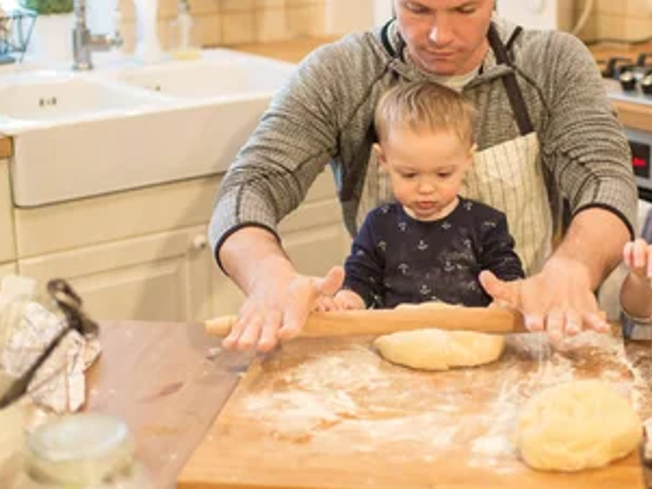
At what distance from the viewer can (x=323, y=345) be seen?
4.82 feet

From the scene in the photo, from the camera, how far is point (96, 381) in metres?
1.43

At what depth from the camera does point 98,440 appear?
1045 mm

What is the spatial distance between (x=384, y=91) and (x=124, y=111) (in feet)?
2.43

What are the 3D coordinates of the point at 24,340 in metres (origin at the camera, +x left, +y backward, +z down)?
(0.33, -1.42, 0.10)

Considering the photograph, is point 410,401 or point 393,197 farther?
point 393,197

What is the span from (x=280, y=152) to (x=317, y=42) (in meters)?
1.55

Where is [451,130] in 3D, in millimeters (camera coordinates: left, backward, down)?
(-161, -1627, -146)

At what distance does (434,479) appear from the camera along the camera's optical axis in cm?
114

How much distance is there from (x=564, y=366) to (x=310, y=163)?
621 mm

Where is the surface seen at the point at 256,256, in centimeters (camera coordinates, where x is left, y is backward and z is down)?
(9, -162, 1)

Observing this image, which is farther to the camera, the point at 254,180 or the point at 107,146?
the point at 107,146

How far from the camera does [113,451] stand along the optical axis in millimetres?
1035

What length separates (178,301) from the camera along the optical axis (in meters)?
2.62

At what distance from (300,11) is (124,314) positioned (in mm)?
1179

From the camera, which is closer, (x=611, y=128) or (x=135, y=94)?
(x=611, y=128)

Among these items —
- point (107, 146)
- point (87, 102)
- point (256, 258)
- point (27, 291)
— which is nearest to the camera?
point (27, 291)

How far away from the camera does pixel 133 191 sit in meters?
2.49

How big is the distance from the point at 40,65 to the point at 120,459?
204 centimetres

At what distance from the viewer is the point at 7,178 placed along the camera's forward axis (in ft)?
7.65

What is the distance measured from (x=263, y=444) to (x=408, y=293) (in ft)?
1.78

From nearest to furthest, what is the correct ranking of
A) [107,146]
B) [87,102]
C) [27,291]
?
[27,291]
[107,146]
[87,102]

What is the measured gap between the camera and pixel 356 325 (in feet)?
4.73
